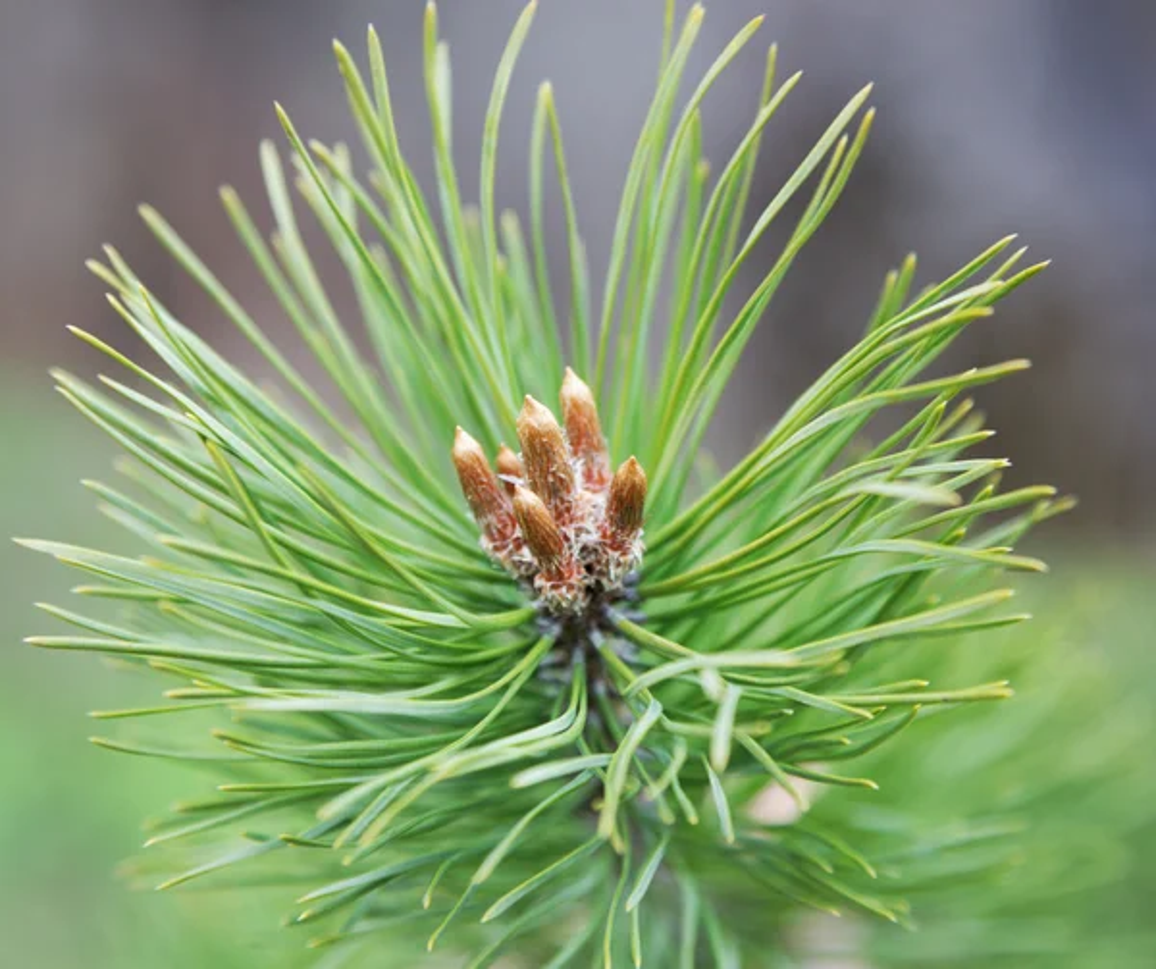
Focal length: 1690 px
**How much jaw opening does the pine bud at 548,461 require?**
0.5 cm

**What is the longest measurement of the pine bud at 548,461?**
1.4 cm

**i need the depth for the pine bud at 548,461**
17.3 cm

